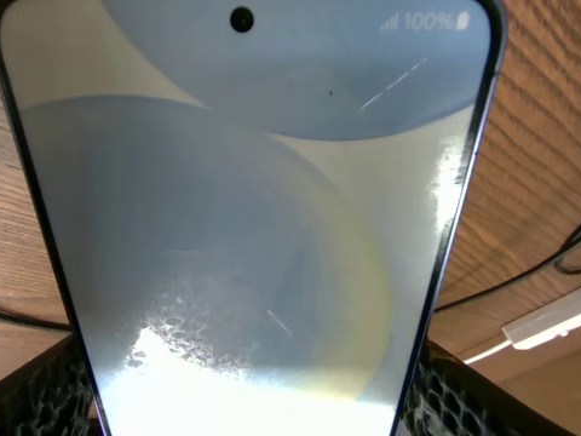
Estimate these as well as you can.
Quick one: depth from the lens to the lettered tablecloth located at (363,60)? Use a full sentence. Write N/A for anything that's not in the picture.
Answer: N/A
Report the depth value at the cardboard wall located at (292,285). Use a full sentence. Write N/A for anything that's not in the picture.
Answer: N/A
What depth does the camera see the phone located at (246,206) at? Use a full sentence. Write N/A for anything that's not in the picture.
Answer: From where the picture was taken, the phone located at (246,206) is about 6.7 centimetres away.
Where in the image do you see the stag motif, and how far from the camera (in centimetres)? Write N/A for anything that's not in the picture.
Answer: N/A
